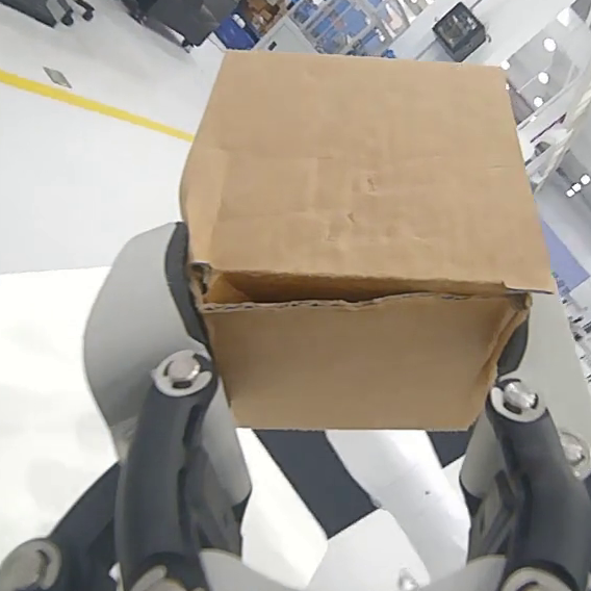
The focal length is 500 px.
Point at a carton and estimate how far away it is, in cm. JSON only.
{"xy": [368, 179], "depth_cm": 11.2}
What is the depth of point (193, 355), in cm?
9.1
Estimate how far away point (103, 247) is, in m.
1.992
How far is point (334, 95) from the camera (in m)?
0.126
